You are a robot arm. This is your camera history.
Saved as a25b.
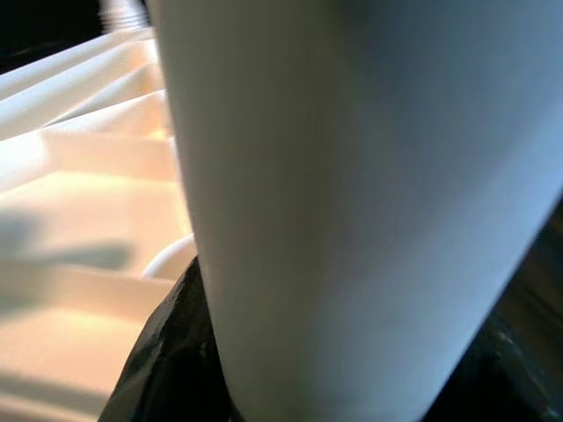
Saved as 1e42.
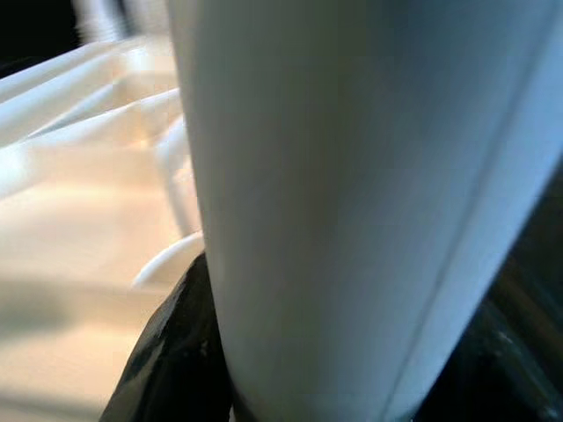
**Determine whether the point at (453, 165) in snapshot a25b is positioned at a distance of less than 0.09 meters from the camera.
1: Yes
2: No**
1

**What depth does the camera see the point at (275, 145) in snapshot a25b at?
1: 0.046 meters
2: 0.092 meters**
1

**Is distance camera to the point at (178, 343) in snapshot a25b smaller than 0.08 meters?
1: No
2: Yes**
2

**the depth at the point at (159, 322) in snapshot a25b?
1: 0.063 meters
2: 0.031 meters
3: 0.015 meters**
1

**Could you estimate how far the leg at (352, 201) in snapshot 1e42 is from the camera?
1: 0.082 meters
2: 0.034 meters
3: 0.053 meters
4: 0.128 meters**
3

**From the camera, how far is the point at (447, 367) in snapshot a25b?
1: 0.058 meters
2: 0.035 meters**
1

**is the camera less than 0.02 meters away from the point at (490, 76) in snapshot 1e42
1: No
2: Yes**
1

